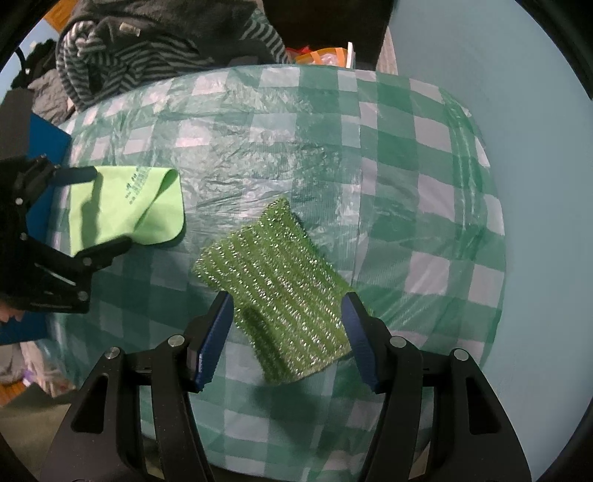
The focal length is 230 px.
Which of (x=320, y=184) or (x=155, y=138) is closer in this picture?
(x=320, y=184)

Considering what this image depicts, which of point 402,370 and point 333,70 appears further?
point 333,70

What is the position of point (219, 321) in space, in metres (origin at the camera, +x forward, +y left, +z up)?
(0.094, 0.030, -0.036)

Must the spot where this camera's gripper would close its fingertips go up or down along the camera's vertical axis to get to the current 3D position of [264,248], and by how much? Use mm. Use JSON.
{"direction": "up", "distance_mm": 31}

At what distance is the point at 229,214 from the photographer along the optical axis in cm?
16.1

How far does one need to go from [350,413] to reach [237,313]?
0.118m

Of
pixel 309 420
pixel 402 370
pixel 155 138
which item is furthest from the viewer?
pixel 155 138

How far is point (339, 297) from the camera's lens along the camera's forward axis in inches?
5.66

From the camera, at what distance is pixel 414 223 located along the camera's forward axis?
0.481ft

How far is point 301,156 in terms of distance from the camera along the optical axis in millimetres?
161

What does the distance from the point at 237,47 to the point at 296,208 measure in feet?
1.071

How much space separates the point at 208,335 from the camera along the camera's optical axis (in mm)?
81

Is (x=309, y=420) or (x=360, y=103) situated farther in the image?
(x=360, y=103)

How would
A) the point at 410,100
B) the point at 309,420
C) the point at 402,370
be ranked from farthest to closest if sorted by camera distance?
the point at 410,100, the point at 309,420, the point at 402,370

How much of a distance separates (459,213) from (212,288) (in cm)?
19.8

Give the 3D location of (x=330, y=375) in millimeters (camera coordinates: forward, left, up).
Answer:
(138, -31, -94)

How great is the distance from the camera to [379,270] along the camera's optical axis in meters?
0.145

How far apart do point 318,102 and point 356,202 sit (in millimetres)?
93

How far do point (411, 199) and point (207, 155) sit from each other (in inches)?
6.39

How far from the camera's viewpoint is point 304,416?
136 mm

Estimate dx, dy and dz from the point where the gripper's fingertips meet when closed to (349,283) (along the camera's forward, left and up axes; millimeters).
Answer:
(16, -40, 8)

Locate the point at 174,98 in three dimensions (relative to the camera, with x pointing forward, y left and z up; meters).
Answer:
(0.184, 0.118, 0.148)

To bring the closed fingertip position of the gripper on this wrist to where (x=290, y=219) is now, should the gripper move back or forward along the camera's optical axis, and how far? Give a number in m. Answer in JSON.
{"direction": "forward", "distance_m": 0.024}

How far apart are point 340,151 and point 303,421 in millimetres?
210

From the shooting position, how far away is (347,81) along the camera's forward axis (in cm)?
16.6

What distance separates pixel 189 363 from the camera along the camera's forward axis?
0.221 feet

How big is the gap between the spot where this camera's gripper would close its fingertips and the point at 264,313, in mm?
28
